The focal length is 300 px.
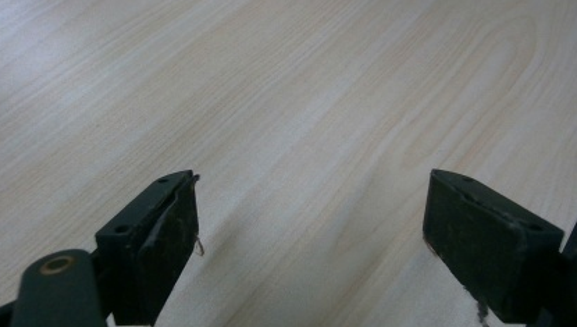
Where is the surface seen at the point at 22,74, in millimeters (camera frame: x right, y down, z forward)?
(-136, -46, 152)

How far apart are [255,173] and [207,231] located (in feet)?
0.101

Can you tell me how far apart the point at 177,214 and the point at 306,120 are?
0.263ft

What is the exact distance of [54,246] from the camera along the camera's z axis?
0.380 ft

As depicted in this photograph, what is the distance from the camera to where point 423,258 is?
116 millimetres

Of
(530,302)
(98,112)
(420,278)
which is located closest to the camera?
(530,302)

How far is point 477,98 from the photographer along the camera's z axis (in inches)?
5.82

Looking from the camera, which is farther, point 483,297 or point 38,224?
point 38,224

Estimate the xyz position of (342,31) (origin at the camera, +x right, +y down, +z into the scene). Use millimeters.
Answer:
(30, -73, 165)

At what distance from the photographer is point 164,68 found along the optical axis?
15.4 cm

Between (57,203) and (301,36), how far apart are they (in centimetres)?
14.0

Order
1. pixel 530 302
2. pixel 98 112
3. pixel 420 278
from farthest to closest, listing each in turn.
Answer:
pixel 98 112, pixel 420 278, pixel 530 302

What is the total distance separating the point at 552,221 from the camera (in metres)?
0.122

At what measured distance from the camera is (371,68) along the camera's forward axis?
6.09 inches

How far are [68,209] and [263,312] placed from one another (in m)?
0.090

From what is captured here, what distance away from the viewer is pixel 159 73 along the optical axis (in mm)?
153

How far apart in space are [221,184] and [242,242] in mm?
26

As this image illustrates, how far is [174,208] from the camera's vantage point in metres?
0.077

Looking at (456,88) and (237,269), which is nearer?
(237,269)

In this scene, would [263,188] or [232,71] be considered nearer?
[263,188]

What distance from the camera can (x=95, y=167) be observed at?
5.13 inches

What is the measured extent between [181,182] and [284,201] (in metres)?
0.050

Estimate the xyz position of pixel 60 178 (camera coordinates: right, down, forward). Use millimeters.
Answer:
(-98, 7, 128)
